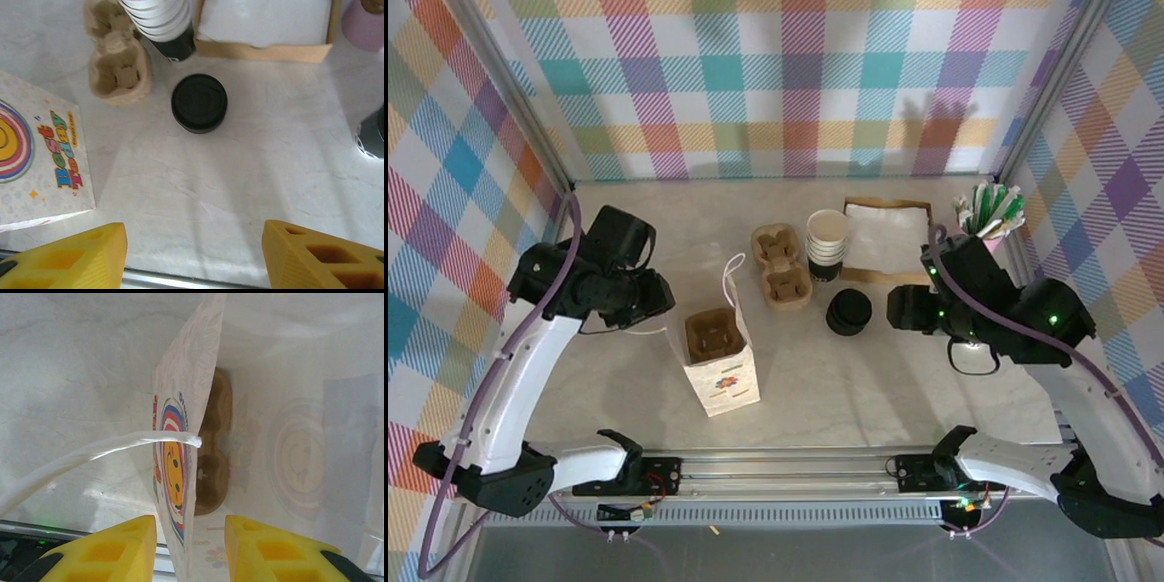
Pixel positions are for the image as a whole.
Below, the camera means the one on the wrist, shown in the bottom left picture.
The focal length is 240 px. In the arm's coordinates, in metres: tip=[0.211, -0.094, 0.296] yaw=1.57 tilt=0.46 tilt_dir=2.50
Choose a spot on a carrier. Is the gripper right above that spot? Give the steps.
Carrier: at (216, 467)
Spot straight below the gripper: (135, 446)
Error right in the image ≈ 0.113 m
Error up in the image ≈ -0.032 m
Image right, in the arm's axes = (cos(yaw), sin(yaw)) = (cos(1.57), sin(1.57)) = (0.001, 1.000)
Image up, in the arm's axes = (-sin(yaw), cos(yaw)) = (-1.000, 0.001)
Move = error right × image right + error up × image up = 0.113 × (0.001, 1.000) + (-0.032) × (-1.000, 0.001) = (0.032, 0.113) m
Target = tip + move = (0.211, -0.094) + (0.032, 0.113) = (0.243, 0.019) m
Distance to move = √(0.032² + 0.113²) = 0.117 m
Lined up (within 0.02 m)? 0.117 ≥ 0.02, so no
